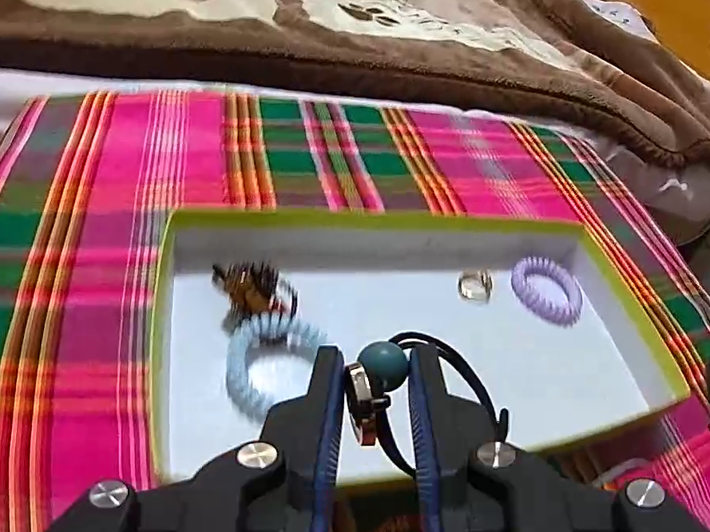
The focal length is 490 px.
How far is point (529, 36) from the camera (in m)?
1.146
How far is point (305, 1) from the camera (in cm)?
92.6
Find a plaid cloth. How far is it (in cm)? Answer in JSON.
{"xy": [14, 399], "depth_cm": 17.4}
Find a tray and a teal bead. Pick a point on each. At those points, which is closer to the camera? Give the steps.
Tray: pixel (370, 276), depth ≈ 29.2 cm
Teal bead: pixel (382, 359), depth ≈ 12.2 cm
Comparison: 12.2 < 29.2
Closer: teal bead
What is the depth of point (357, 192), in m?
0.357
